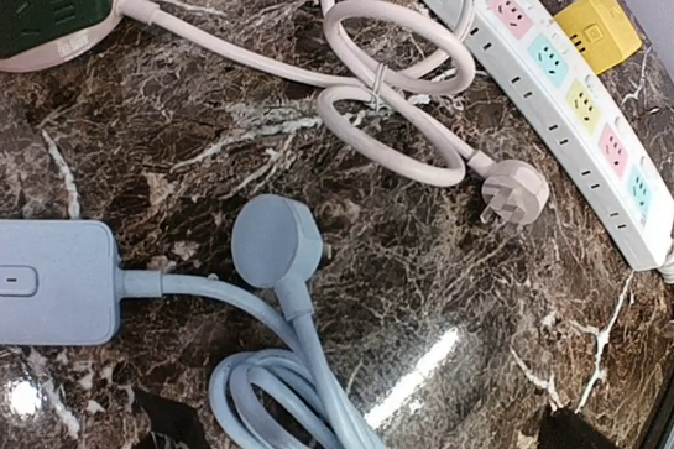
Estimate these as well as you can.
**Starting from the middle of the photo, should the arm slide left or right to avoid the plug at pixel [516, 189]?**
left

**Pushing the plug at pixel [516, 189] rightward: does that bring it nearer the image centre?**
no

